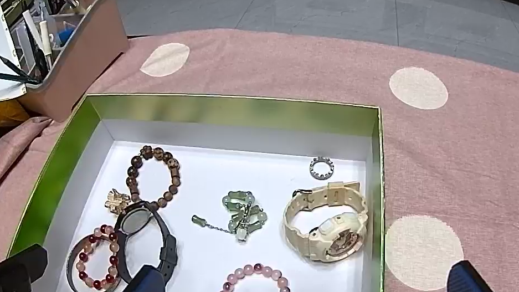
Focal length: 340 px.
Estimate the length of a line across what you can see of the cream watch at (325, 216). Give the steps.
Physical size ≈ 6.2 cm
Endpoints: (319, 187), (335, 261)
Size in pixels = sqrt((335 - 319)^2 + (261 - 187)^2) = 76 px
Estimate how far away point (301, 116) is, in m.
0.276
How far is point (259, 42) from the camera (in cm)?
42.1
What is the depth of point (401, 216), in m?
0.288
